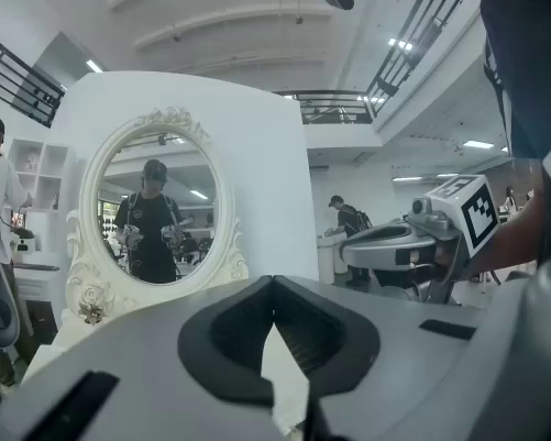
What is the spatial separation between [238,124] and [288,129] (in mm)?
356

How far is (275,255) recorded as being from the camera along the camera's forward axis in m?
0.99

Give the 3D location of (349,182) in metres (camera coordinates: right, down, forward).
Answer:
(1.870, -0.937, 3.943)

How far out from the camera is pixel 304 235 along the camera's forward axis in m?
1.03

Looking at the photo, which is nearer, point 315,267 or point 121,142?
point 121,142

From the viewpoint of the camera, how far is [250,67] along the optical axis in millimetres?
3426

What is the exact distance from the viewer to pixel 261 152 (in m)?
1.01

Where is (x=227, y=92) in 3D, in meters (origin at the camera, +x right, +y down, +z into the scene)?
(-0.363, -0.960, 1.004)

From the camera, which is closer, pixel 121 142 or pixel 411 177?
pixel 121 142

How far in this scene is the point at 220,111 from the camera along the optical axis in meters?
0.98

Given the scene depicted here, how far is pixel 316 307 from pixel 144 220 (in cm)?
61.6

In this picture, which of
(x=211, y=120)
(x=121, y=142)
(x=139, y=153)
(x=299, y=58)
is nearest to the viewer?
(x=121, y=142)

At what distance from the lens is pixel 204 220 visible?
2.123 ft

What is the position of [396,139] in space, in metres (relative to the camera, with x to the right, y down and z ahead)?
(2.561, -1.613, 2.797)

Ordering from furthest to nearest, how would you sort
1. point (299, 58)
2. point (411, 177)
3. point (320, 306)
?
point (411, 177), point (299, 58), point (320, 306)

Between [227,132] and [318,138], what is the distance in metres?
2.49

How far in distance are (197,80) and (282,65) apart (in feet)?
13.16

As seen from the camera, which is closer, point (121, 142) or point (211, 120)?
point (121, 142)

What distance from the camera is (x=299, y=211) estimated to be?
1.03 m

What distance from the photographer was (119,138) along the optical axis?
365 mm

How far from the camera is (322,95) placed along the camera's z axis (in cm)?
317.6

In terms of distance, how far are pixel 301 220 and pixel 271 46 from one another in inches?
189.36

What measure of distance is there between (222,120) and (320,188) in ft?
10.80
